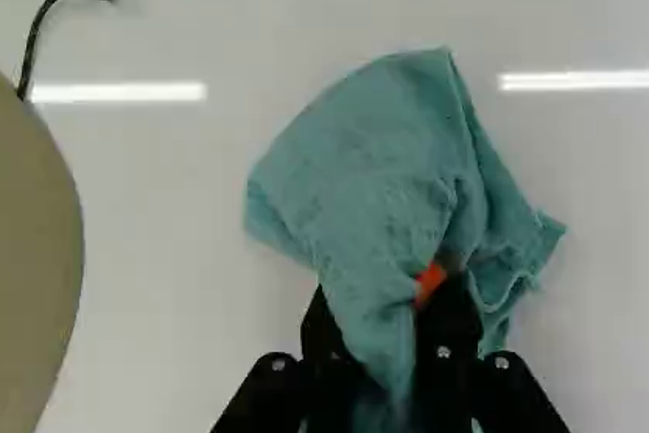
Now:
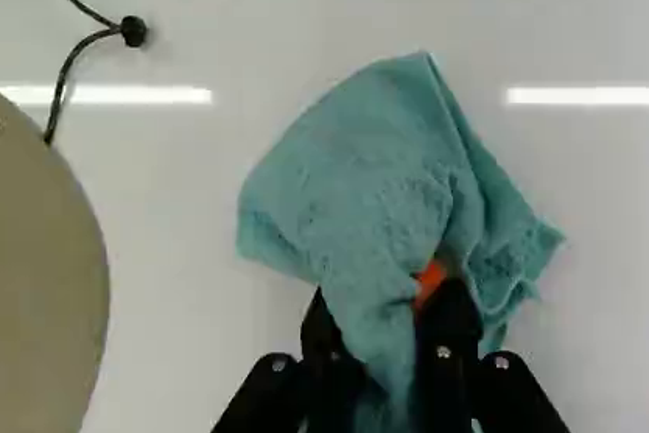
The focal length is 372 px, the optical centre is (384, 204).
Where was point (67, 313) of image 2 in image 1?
[42, 263]
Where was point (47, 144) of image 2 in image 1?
[21, 98]
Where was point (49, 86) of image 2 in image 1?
[20, 42]
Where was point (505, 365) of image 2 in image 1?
on the gripper
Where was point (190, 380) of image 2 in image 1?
[167, 325]
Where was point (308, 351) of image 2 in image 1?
on the gripper
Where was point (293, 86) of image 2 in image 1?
[263, 33]
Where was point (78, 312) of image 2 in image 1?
[53, 261]
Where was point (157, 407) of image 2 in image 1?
[135, 352]
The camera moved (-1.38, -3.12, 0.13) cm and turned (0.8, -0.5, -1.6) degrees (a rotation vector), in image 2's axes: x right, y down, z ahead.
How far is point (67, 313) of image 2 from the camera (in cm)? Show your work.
In image 1: (42, 263)
Lens distortion: small
Corrected for the turn = (42, 263) rotated by (-0.8, 0.5, 1.6) degrees = (46, 258)
Parallax in y = 258 − 313 = -55 px
Pixels from centre = 258 − 204 = 54 px
Depth = (focal length × move down − pixels from centre × move ahead) / parallax = (372 × (-3.12) − 54 × 0.13) / (-55) = (-1160.64 − 7.02) / (-55) = -1167.66 / (-55) = 21.2 cm
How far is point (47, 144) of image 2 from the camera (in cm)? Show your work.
In image 1: (21, 98)
Lens distortion: too large to triangulate
Estimated depth ≈ 22.7 cm
